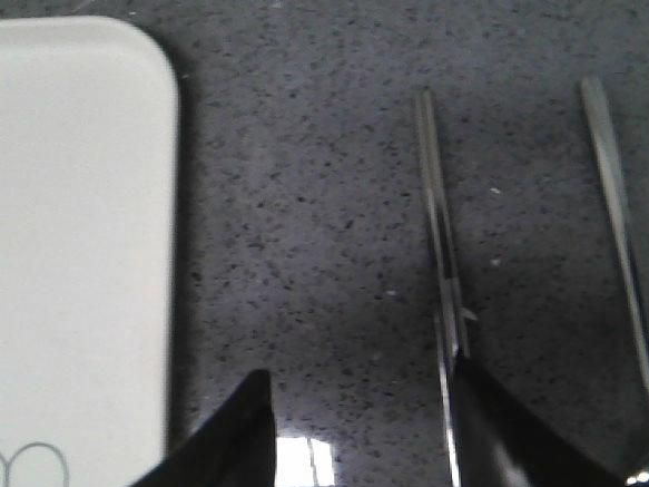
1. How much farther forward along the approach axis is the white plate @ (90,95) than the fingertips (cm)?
12.7 cm
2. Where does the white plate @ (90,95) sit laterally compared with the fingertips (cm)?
Left: 10.7 cm
